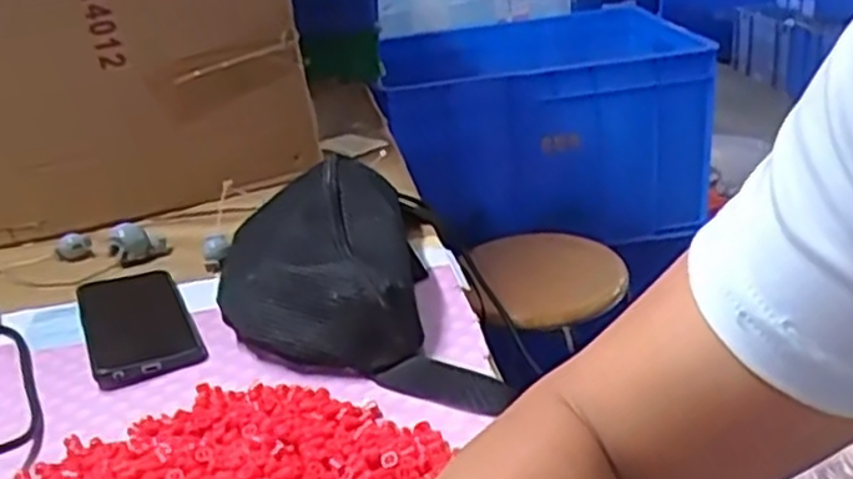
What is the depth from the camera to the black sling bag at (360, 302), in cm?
64.5
